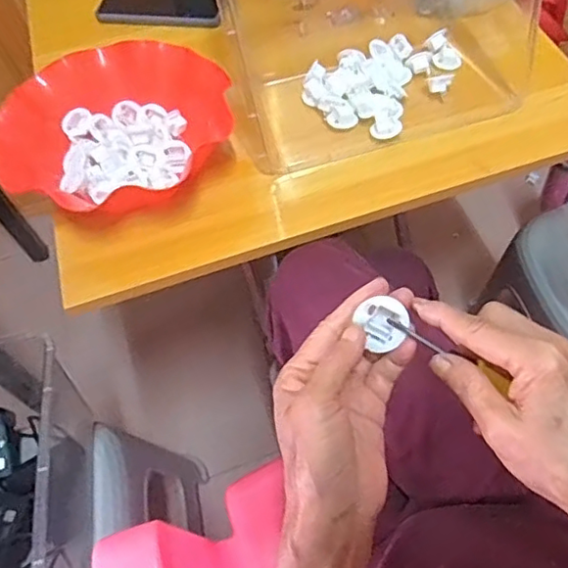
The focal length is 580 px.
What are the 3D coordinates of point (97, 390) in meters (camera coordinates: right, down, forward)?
(-0.340, 0.202, 1.143)

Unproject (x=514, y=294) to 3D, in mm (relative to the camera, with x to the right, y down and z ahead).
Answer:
(334, 15, 802)

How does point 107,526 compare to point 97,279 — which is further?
point 107,526

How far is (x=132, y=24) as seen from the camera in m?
0.81

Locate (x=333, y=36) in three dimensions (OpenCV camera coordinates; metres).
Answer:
(0.068, -0.316, 0.759)

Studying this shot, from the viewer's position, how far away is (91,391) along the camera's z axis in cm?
114.9

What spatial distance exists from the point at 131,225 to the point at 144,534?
28.4 centimetres

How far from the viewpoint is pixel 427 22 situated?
0.73 metres

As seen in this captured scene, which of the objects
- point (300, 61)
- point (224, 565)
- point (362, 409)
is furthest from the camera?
point (300, 61)

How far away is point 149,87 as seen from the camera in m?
0.68

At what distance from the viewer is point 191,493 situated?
0.90m

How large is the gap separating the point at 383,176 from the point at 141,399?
682mm

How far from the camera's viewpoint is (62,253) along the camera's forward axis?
23.46 inches

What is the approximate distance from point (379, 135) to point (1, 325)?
986 mm

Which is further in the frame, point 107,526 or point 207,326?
point 207,326

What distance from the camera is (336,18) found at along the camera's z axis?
764mm

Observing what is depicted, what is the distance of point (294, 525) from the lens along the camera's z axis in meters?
0.29

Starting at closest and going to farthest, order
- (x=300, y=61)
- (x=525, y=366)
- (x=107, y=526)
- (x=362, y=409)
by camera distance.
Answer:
(x=525, y=366) → (x=362, y=409) → (x=107, y=526) → (x=300, y=61)

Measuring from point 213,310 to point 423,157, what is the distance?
21.87 inches

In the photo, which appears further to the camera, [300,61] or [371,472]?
[300,61]

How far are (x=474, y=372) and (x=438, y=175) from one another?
13.33 inches

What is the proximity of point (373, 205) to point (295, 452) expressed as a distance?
1.141ft

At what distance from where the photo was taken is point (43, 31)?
0.84m
